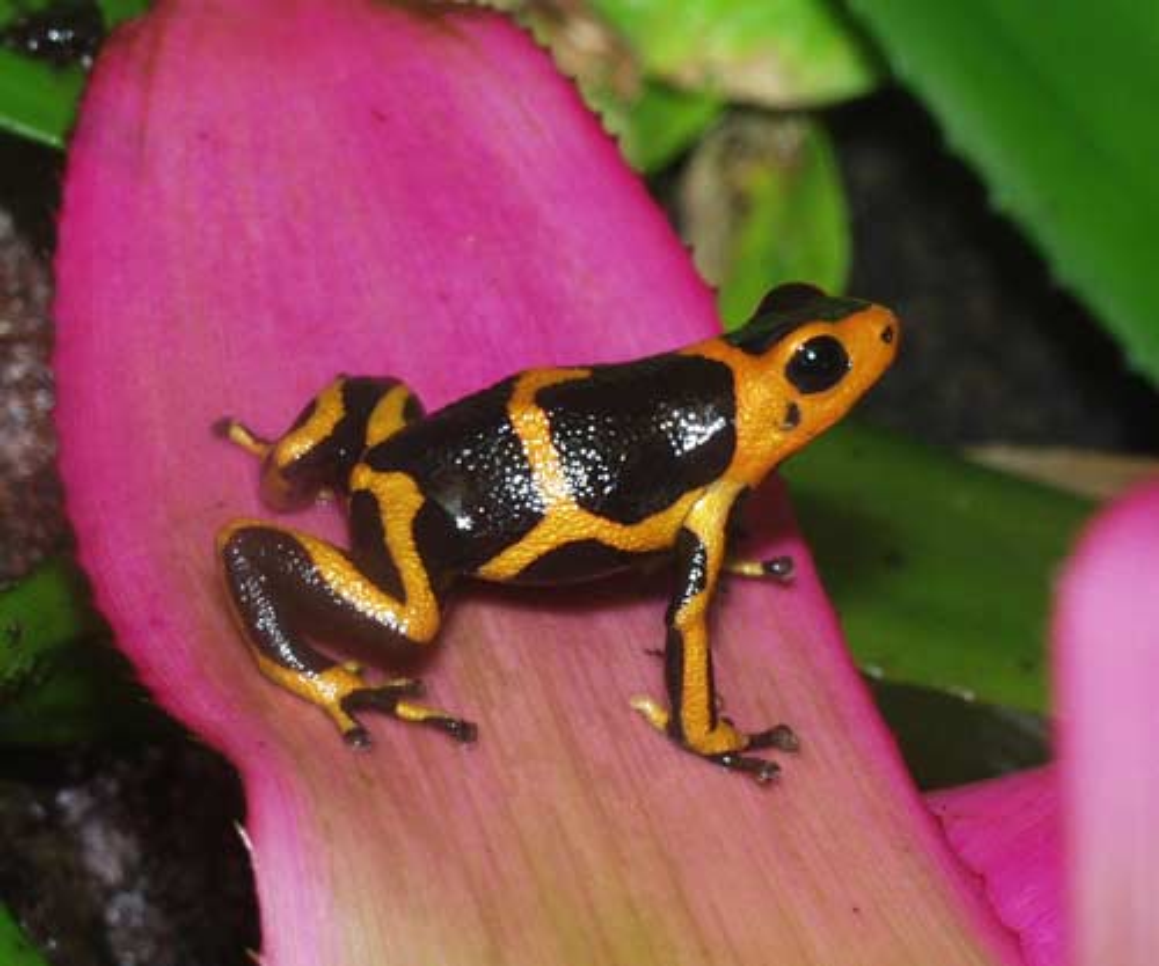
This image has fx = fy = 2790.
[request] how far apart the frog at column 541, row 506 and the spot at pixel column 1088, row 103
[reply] 1.8 centimetres
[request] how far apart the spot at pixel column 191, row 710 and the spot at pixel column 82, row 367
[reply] 1.0 centimetres
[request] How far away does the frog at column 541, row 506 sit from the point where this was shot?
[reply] 7.3 centimetres
